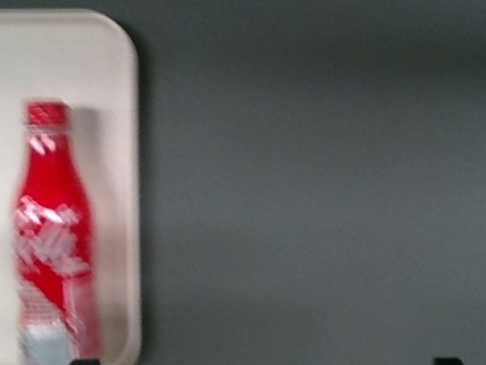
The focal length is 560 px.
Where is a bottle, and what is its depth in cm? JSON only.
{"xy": [58, 317], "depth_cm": 37.3}
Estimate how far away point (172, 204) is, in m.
0.416
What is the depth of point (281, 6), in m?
0.407
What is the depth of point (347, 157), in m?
0.409
